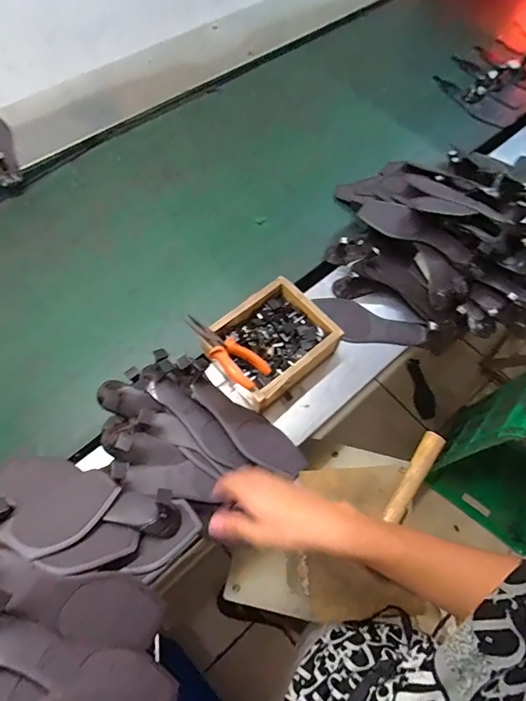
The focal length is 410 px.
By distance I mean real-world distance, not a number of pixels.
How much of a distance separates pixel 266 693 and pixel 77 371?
3.348ft

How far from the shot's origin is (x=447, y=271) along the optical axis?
0.710m

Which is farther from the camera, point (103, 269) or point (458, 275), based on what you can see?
point (103, 269)

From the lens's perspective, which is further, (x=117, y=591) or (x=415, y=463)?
(x=415, y=463)

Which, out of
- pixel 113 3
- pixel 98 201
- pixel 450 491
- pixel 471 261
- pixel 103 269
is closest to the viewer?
pixel 471 261

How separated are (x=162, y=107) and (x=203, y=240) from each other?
400mm

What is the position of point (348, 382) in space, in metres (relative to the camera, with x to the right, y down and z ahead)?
(0.141, 0.054, 0.680)

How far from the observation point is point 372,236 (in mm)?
777

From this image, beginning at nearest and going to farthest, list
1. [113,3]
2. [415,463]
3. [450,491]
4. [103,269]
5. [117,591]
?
[117,591]
[415,463]
[103,269]
[450,491]
[113,3]

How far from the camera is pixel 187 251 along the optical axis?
82.0cm

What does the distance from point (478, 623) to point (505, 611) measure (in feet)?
0.071

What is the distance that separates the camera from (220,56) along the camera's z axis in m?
1.120

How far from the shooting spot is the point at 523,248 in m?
0.695

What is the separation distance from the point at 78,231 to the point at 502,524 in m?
1.496

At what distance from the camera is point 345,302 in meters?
0.724

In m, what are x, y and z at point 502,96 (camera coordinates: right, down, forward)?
(0.615, -0.653, 1.050)

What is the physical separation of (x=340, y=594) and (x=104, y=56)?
210.8 centimetres

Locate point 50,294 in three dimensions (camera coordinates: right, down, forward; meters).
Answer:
(-0.402, -0.105, 0.775)

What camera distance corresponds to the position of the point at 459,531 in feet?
4.247

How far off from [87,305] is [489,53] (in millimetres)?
1278

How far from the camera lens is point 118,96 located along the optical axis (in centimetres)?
116.7

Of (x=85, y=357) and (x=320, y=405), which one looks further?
(x=85, y=357)

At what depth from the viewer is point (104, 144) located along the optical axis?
906 millimetres
